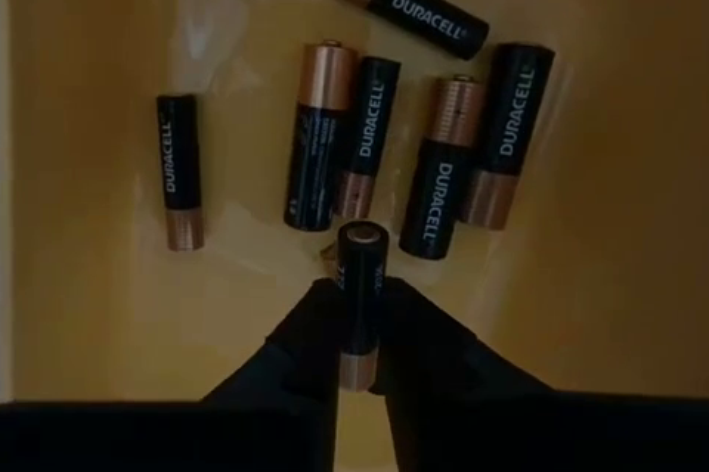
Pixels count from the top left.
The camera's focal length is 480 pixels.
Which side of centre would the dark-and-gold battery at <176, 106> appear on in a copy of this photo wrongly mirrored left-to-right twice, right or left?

Left

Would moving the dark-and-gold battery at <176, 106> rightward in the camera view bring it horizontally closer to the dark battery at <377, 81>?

Yes

